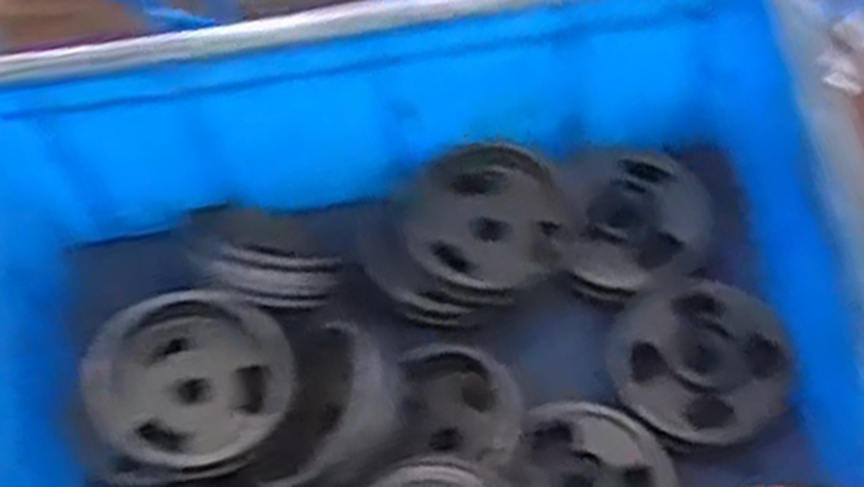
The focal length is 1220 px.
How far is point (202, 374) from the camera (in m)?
0.57
